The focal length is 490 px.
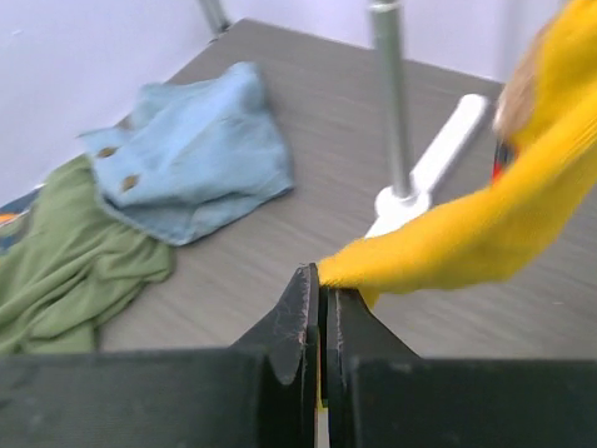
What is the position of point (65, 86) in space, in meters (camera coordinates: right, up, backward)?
(-0.361, 0.213, -0.786)

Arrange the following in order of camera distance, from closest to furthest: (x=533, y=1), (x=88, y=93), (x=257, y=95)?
(x=533, y=1)
(x=257, y=95)
(x=88, y=93)

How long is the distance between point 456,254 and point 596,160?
0.136ft

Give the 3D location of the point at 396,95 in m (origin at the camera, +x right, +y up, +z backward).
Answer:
(0.080, 0.104, -0.394)

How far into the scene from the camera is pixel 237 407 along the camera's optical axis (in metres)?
0.036

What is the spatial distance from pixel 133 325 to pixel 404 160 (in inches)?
13.45

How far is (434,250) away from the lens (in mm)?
126

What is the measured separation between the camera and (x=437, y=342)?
1.464 ft

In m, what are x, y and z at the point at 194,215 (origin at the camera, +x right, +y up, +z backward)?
(-0.121, 0.010, -0.589)

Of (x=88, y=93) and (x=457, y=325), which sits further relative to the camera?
(x=88, y=93)

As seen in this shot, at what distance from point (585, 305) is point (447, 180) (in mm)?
199

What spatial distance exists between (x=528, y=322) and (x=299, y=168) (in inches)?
12.85

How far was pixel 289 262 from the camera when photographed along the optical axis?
54.5 centimetres

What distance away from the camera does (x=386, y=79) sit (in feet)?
1.250

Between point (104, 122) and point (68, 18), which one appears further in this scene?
point (104, 122)

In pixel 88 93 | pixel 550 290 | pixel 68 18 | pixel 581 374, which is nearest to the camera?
pixel 581 374

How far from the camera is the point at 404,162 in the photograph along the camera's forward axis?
0.458 m

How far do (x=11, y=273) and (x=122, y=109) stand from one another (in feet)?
1.272

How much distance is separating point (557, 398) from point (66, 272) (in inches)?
23.54

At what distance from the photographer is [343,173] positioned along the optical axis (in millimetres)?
601

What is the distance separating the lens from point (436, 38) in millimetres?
645

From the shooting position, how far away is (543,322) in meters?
0.428

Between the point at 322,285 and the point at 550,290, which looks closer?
the point at 322,285
